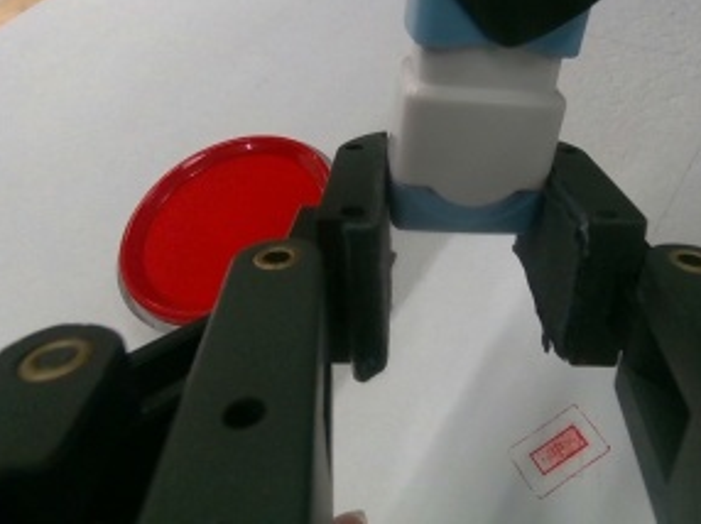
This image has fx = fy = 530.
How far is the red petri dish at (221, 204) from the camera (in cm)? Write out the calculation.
Physical span ~ 7.5 cm
Opposite edges: (127, 300), (293, 140)
Apparent span = sqrt((293 - 127)**2 + (300 - 140)**2) = 231 px
Depth = focal length * physical span / apparent span = 530 * 7.5 / 231 = 17.2 cm
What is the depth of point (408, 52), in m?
0.23
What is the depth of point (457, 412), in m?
0.14
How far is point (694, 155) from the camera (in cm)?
17.7
